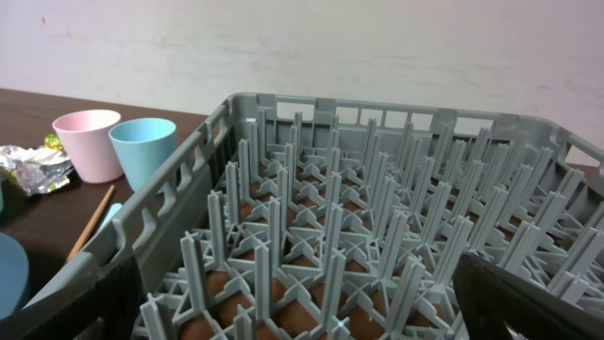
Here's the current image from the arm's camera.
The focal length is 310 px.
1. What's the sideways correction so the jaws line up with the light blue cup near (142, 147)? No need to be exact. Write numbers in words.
left eighteen centimetres
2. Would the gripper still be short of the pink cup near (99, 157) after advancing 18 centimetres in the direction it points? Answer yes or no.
yes
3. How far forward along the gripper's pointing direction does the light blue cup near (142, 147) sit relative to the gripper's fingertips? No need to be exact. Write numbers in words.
twenty-six centimetres
